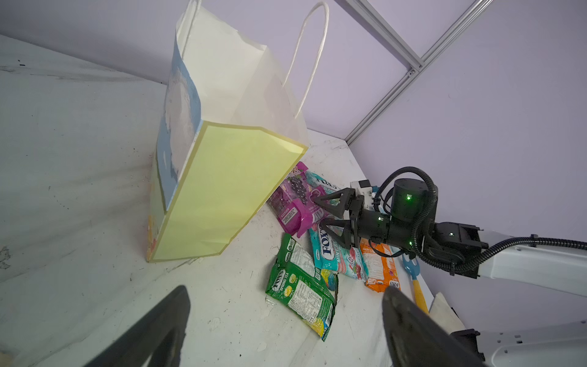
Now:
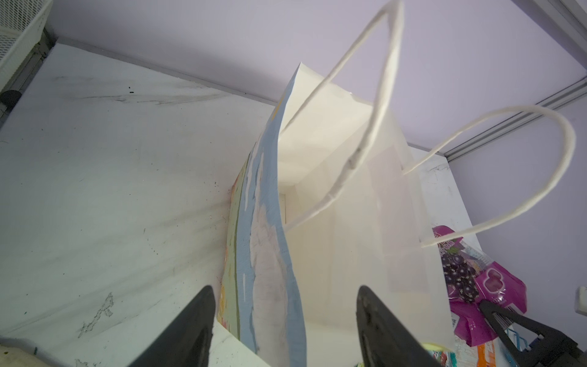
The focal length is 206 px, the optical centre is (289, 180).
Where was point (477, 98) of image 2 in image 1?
[352, 88]
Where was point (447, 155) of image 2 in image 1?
[346, 140]
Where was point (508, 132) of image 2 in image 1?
[378, 116]
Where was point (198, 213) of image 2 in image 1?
[116, 173]
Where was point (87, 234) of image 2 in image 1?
out of view
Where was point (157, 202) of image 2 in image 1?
[64, 163]
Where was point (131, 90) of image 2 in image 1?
[22, 63]
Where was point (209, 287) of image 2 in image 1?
on the gripper
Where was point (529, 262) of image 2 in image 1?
hidden
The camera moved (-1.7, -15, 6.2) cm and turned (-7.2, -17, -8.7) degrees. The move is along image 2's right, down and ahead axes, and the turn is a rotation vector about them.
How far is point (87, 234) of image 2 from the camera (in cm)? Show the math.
Match in image 1: out of view, so can't triangulate
Depth by eye ≈ 28.8 cm
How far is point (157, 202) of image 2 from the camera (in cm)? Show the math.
Match in image 1: (64, 163)
Lens distortion: small
With the camera's turn undone = (64, 163) rotated by (7.2, 17, 8.7) degrees = (169, 120)
Disparity in y = 120 - 202 = -82 px
Pixels from centre = 120 - 180 = -60 px
Depth = (focal length × move down - pixels from centre × move ahead) / disparity = (206 × (-15) - (-60) × 6.2) / (-82) = (-3090 - (-372)) / (-82) = -2718 / (-82) = 33.1 cm
